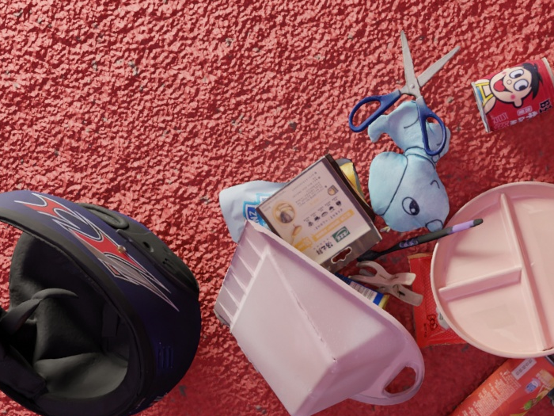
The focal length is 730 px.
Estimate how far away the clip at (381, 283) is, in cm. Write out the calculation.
Opposite edges: (356, 267), (421, 295)
Physical span parallel to the image plane ≈ 9.2 cm
Span in pixels = √((421 − 356)² + (295 − 267)²) = 71 px
Distance from the camera = focal length × physical span ÷ span in pixels = 730 × 9.2 ÷ 71 = 94.6 cm
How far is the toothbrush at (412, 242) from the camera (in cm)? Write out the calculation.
Opposite edges: (357, 260), (483, 221)
Physical span parallel to the image plane ≈ 16.9 cm
Span in pixels = √((483 − 357)² + (260 − 221)²) = 132 px
Distance from the camera = focal length × physical span ÷ span in pixels = 730 × 16.9 ÷ 132 = 93.5 cm
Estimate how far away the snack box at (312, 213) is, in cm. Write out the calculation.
Opposite edges: (292, 178), (354, 260)
Physical span parallel to the image plane ≈ 12.9 cm
Span in pixels = √((354 − 292)² + (260 − 178)²) = 103 px
Distance from the camera = focal length × physical span ÷ span in pixels = 730 × 12.9 ÷ 103 = 91.4 cm
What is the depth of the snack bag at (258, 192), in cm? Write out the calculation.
Opposite edges: (223, 217), (358, 175)
Physical span parallel to the image plane ≈ 18.7 cm
Span in pixels = √((358 − 223)² + (217 − 175)²) = 141 px
Distance from the camera = focal length × physical span ÷ span in pixels = 730 × 18.7 ÷ 141 = 96.8 cm
